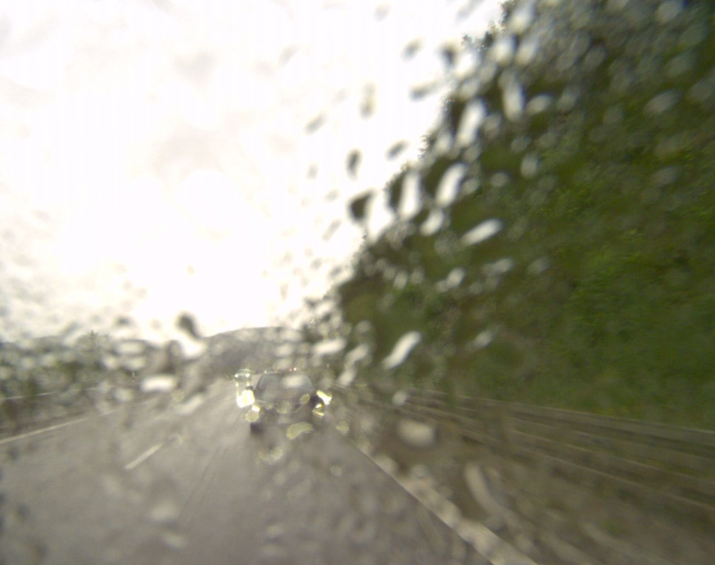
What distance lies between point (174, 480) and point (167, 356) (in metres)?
63.4

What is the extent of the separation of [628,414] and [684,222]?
13.8ft

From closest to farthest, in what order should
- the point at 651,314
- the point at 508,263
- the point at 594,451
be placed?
the point at 594,451 → the point at 651,314 → the point at 508,263

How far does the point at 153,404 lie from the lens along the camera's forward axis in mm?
22583

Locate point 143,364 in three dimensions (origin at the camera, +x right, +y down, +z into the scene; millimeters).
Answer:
(-22565, 8209, 49644)

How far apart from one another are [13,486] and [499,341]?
41.2ft

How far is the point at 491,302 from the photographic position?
16092 mm

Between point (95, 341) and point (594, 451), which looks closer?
point (594, 451)

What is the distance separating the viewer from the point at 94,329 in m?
40.1

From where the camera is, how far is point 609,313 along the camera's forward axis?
10.9m

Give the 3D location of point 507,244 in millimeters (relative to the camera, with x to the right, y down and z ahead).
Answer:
(4617, -1060, 18532)

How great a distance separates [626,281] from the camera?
10.8 m

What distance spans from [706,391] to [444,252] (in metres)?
19.4

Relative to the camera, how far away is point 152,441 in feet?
35.9

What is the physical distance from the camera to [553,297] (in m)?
14.0

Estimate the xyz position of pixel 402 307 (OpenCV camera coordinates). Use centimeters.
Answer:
(176, 123, 2436)

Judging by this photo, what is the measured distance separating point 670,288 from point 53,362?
137 feet

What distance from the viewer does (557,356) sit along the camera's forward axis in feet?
38.0

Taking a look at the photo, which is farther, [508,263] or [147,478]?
[508,263]

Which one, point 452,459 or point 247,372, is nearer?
point 452,459

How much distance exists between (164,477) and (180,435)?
504 centimetres

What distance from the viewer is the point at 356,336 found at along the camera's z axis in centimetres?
3296

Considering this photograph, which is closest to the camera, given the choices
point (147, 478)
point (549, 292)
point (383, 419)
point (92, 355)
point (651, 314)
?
point (147, 478)
